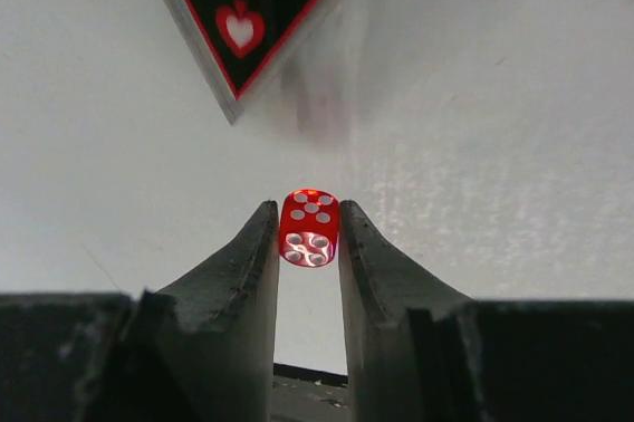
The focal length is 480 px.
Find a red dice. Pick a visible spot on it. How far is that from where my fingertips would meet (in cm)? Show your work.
Where the fingertips would meet: at (308, 212), depth: about 14.9 cm
Red dice: at (308, 237), depth: about 13.9 cm
Forward = object depth - fingertip depth = 13.9 - 14.9 = -1.0 cm
Right of the fingertips: about 0.0 cm
Down from the fingertips: about 0.6 cm
Distance = sqrt(forward^2 + right^2 + down^2) = sqrt((-1.0)^2 + 0.0^2 + 0.6^2) = 1.2 cm
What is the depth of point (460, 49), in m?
0.135
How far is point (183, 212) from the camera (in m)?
0.202
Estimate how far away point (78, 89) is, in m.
0.177
